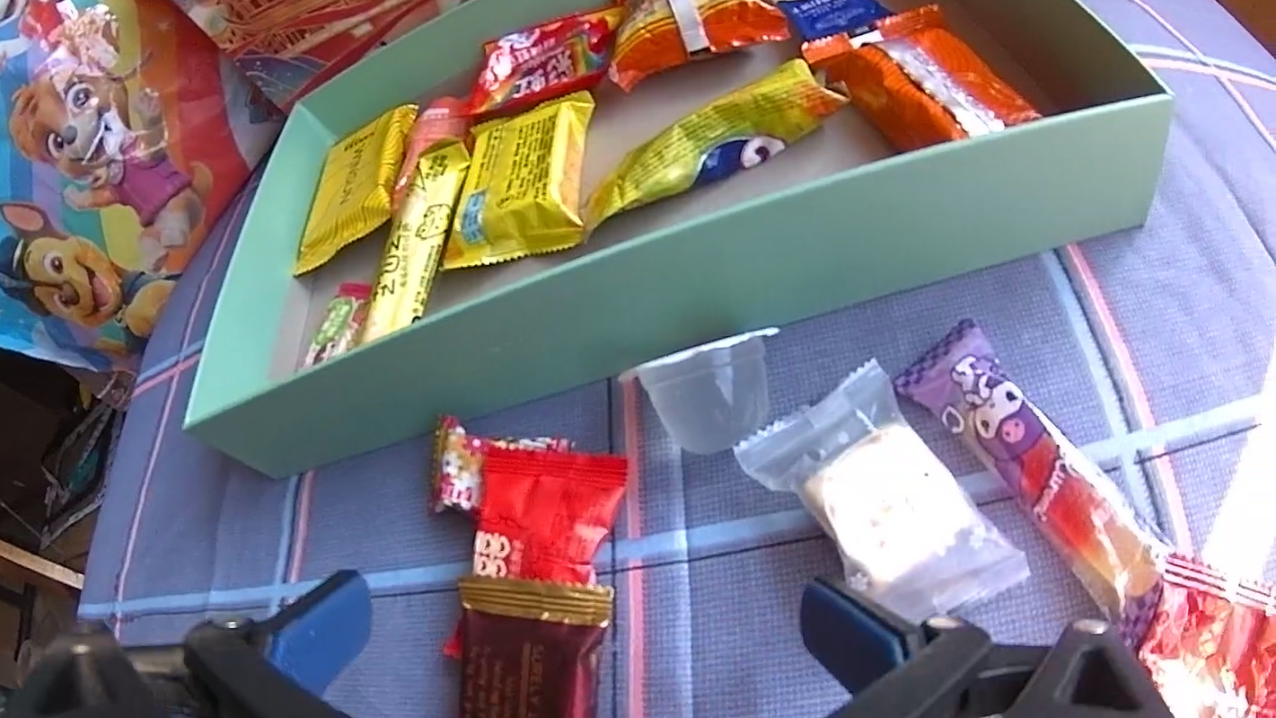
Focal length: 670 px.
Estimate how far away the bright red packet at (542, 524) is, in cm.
20.7
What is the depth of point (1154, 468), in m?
0.14
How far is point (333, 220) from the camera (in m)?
0.32
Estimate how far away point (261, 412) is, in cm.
23.6
